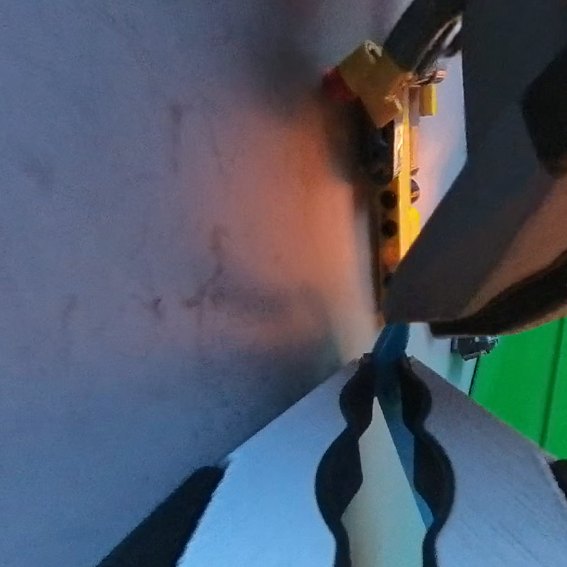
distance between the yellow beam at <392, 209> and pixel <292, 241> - 2 inches
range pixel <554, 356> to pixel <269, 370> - 10 inches
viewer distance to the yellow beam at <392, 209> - 6 inches
